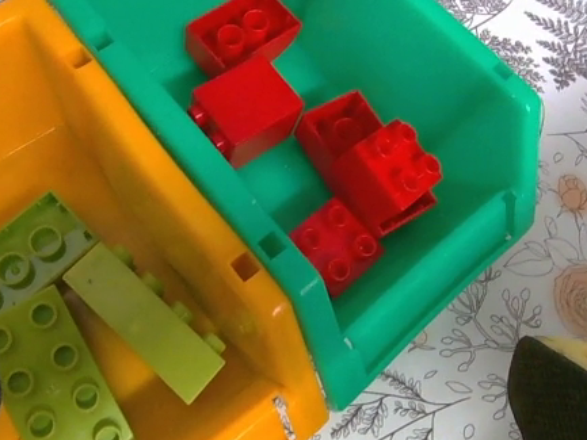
The width of the lime green brick @ 185,359 is 0.018 metres.
The longest visible dimension of the lime green brick @ 185,359 is 0.063 metres.
The photo places the lime green brick @ 185,359 at a depth of 0.183 metres.
The distance between the lens and the green rectangular plastic bin @ 377,35 is 0.227 metres.
The estimated distance from the lime green lego @ 45,238 to the lime green brick @ 185,359 is 0.078 metres.
Seen from the camera, the lime green lego @ 45,238 lies at a depth of 0.215 metres.
